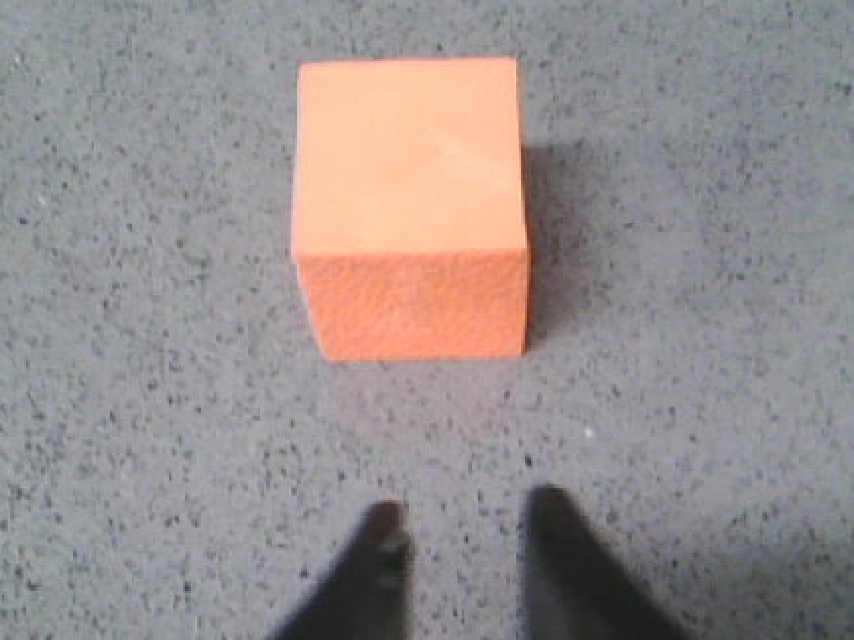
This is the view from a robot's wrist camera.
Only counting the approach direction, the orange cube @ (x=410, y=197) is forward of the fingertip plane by 138 millimetres.
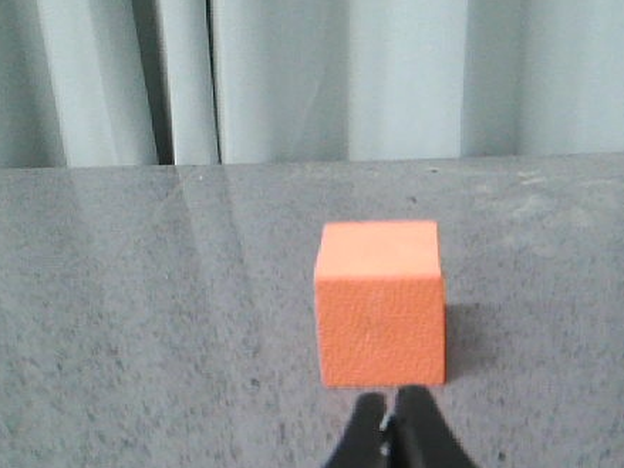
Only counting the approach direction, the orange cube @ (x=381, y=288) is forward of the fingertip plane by 190 millimetres.
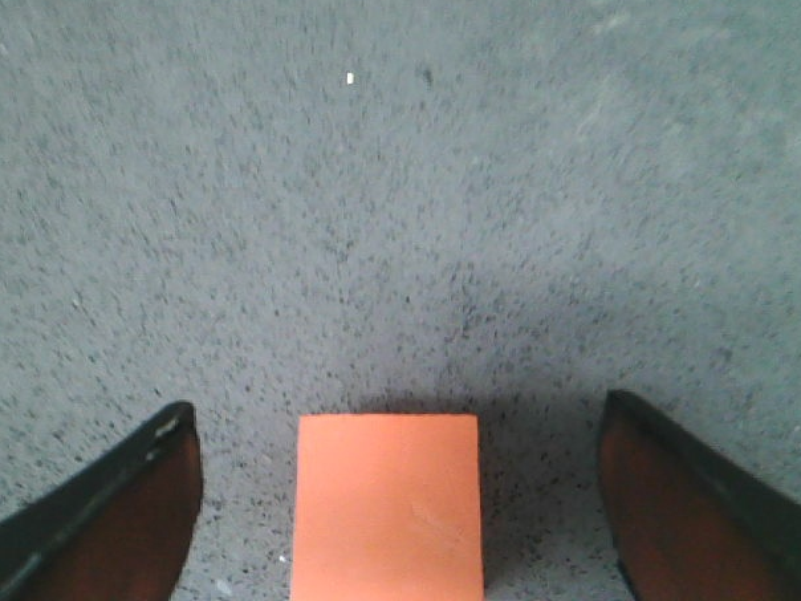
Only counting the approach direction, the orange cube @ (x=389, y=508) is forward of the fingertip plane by 67 millimetres.
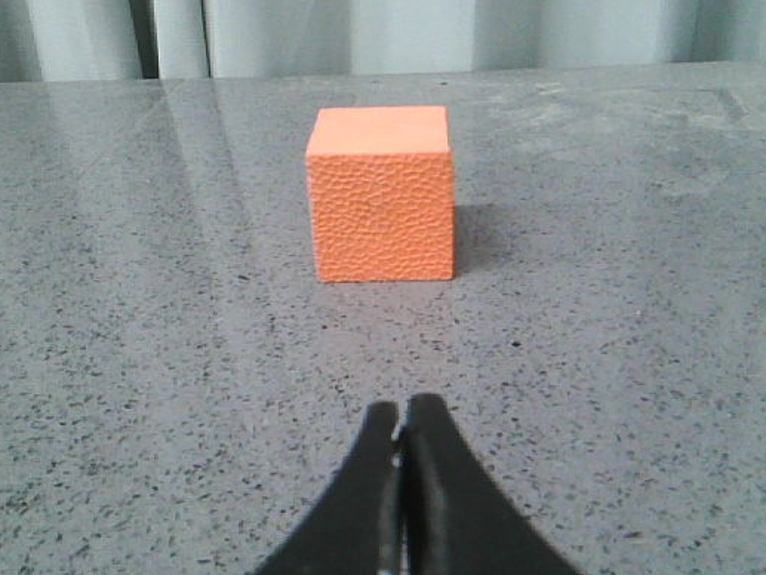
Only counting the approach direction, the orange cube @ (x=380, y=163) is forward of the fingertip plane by 187 millimetres.
